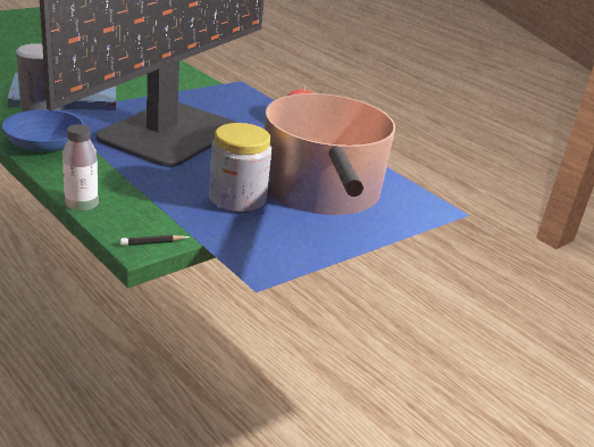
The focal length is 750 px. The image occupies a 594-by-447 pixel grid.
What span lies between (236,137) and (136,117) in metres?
0.335

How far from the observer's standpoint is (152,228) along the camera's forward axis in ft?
3.434

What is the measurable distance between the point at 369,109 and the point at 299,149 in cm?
19.4

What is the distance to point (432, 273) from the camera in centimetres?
216.4

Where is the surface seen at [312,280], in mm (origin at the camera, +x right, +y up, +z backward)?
(44, -156, -2064)

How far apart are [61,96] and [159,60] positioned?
0.218 m

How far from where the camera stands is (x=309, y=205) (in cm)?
112.9

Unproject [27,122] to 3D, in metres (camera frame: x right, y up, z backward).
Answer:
(-0.446, 0.168, -1.249)

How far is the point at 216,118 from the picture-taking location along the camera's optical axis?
137.2cm

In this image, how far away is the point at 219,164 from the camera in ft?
3.525

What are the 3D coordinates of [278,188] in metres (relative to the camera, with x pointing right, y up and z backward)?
(-0.028, 0.053, -1.143)

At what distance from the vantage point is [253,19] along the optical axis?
143.1 centimetres

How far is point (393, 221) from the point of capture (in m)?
1.141

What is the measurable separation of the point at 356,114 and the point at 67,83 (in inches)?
18.15

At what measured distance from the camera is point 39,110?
1257 mm

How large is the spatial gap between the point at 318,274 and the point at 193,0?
1016mm

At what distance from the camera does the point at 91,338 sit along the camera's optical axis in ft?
5.748
